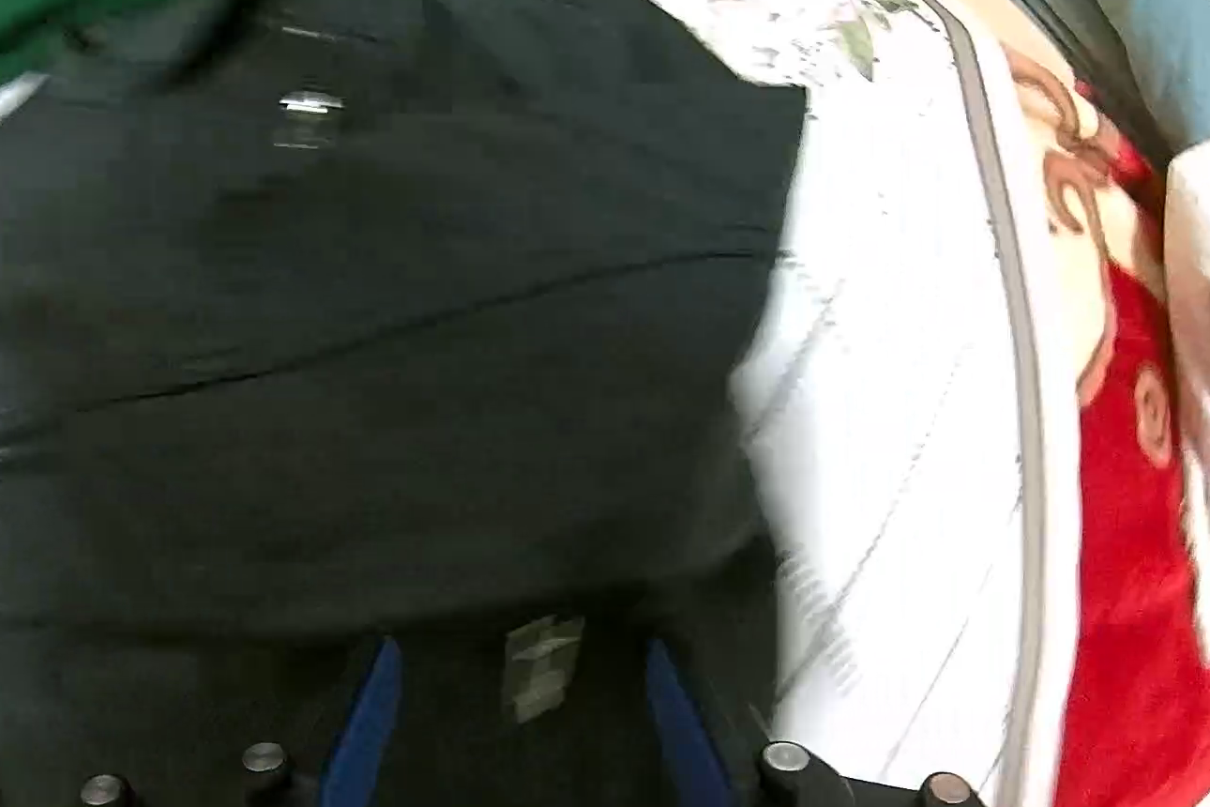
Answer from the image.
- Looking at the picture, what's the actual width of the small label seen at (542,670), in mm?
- The estimated width of the small label seen at (542,670) is 15mm.
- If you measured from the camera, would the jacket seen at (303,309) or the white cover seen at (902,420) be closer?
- For the jacket seen at (303,309) versus the white cover seen at (902,420), closer to the camera is the jacket.
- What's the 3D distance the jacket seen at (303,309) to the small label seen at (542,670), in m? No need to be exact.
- The distance of the jacket seen at (303,309) from the small label seen at (542,670) is about 0.10m.
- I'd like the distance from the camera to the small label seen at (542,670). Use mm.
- The camera sees the small label seen at (542,670) at a depth of 119mm.
